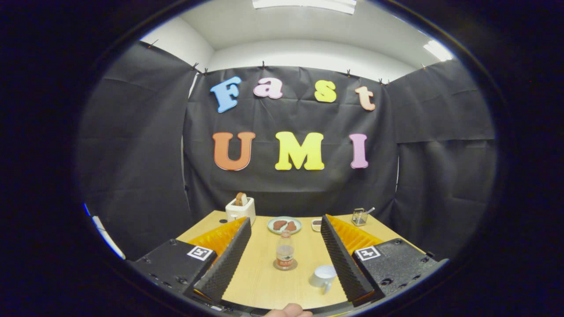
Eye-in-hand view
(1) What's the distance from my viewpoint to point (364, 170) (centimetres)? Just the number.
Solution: 100.6
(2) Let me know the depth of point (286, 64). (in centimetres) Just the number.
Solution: 100.4
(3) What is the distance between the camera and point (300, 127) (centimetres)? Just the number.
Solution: 99.0
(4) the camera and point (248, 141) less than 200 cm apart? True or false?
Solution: true
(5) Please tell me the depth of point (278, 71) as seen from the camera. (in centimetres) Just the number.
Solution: 97.6
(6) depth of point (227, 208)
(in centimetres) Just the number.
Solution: 67.4
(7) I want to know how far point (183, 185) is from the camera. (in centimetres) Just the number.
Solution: 86.7
